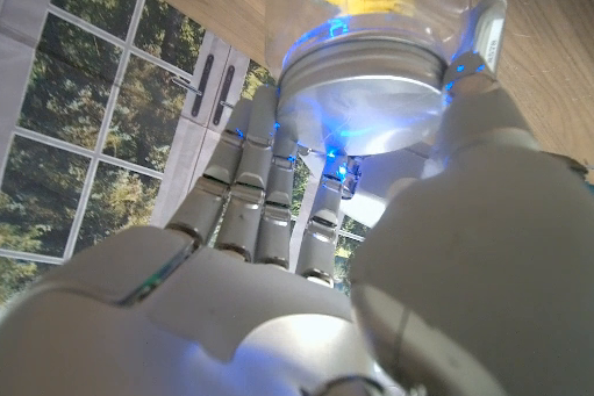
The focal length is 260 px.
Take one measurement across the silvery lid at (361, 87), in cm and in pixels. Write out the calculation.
Real span ~ 5.6 cm
Opposite edges: (356, 155), (365, 37)
Apparent span = sqrt((365 - 356)**2 + (155 - 37)**2) = 118 px
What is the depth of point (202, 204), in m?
0.10
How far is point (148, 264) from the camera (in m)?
0.07
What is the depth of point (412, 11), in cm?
10.2
